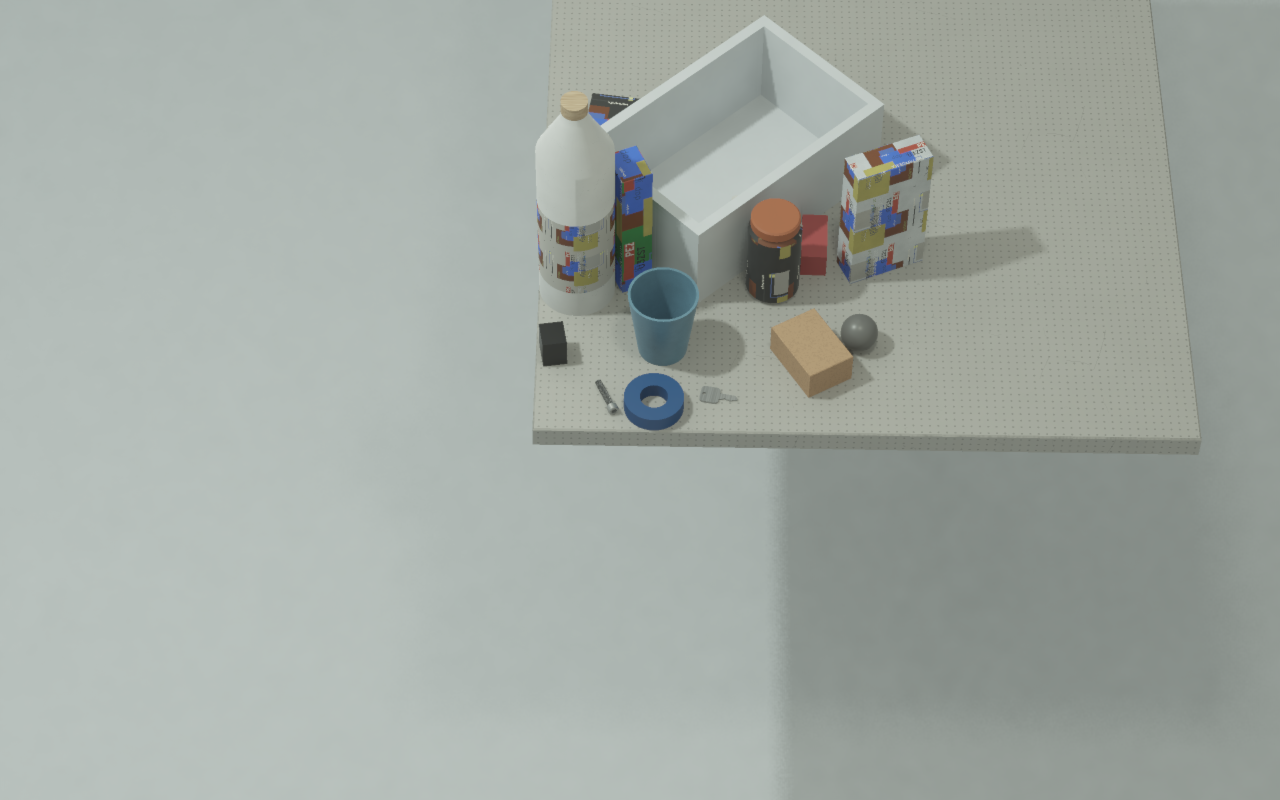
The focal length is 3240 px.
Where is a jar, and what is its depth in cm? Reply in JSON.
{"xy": [774, 251], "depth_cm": 367.1}
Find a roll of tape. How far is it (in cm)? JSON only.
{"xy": [652, 414], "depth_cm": 362.3}
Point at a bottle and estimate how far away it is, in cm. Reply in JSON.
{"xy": [575, 210], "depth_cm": 359.4}
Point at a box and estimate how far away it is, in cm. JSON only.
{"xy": [884, 208], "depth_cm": 368.6}
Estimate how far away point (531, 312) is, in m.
4.706
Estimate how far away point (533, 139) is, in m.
4.920
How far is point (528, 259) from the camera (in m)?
4.770
